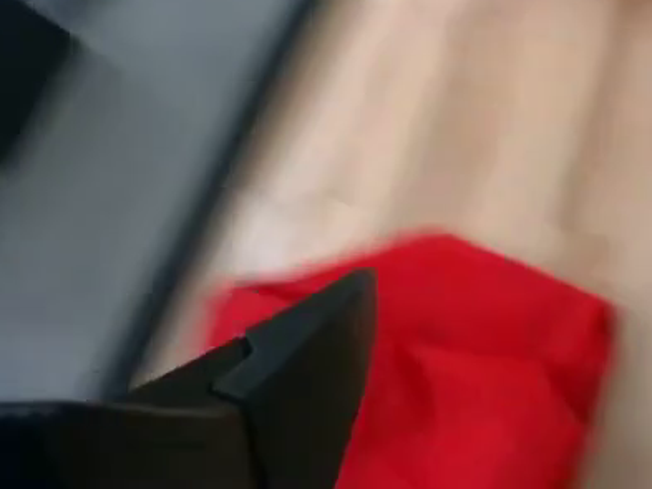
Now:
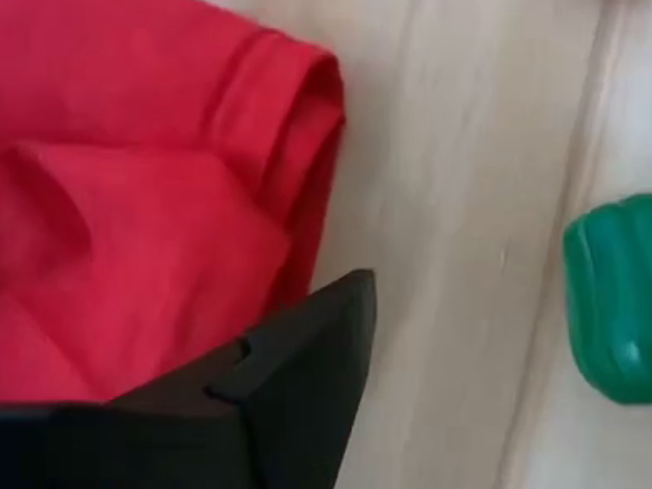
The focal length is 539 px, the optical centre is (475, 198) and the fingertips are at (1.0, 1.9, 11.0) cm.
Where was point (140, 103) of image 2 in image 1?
[486, 327]
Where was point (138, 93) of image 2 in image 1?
[486, 321]
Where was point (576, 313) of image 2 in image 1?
out of view
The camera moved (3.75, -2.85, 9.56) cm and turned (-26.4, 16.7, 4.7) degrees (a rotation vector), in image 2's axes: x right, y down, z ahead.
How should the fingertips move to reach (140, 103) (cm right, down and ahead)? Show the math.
Same point in image 1: (486, 327)
Lens distortion: small
Without the rotation = (486, 327) rotated by (26.4, -16.7, -4.7) degrees = (323, 78)
Shift in x = 323 − 140 = 183 px
Pixels from centre = 323 − 475 = -152 px
Depth = (focal length × move right − pixels from centre × move ahead) / shift = (539 × 3.75 − (-152) × 9.56) / 183 = (2021.25 − (-1453.12)) / 183 = 3474.37 / 183 = 19.0 cm
Right of the camera ≈ -12.0 cm
Down from the camera ≈ -3.4 cm
Offset = (right, down, depth) − fingertips = (-12.0, -3.4, 19.0) − (1.0, 1.9, 11.0) = (-13.0, -5.3, 8.0) cm
Between the fingers? no
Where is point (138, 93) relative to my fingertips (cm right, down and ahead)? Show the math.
Same point in image 1: (486, 321)
Lens distortion: small
Without the rotation = (486, 321) rotated by (26.4, -16.7, -4.7) degrees = (322, 72)
Shift in x = 322 − 138 = 184 px
Pixels from centre = 322 − 475 = -153 px
Depth = (focal length × move right − pixels from centre × move ahead) / shift = (539 × 3.75 − (-153) × 9.56) / 184 = (2021.25 − (-1462.68)) / 184 = 3483.93 / 184 = 18.9 cm
Right of the camera ≈ -12.0 cm
Down from the camera ≈ -3.7 cm
Offset = (right, down, depth) − fingertips = (-12.0, -3.7, 18.9) − (1.0, 1.9, 11.0) = (-13.0, -5.6, 7.9) cm
Between the fingers? no
